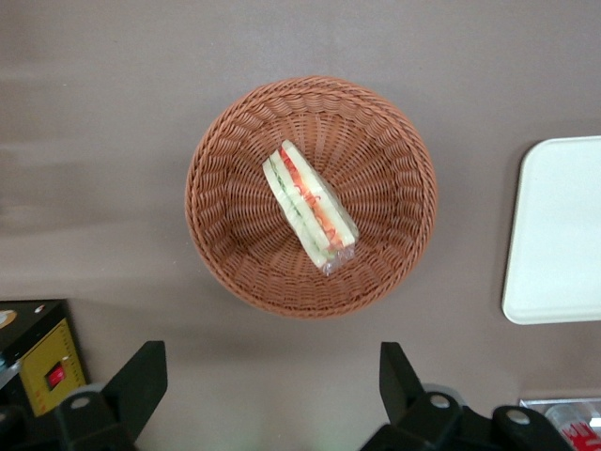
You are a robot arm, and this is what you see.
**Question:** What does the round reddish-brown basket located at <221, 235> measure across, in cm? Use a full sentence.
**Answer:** The round reddish-brown basket located at <221, 235> is roughly 28.8 cm across.

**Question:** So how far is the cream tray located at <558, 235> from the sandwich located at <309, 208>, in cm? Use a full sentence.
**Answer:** In the real scene, the cream tray located at <558, 235> and the sandwich located at <309, 208> are separated by 35.9 cm, point to point.

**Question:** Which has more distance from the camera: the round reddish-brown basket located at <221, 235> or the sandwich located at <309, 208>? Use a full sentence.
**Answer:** Of the sandwich located at <309, 208> and the round reddish-brown basket located at <221, 235>, the more remote from the camera is the round reddish-brown basket.

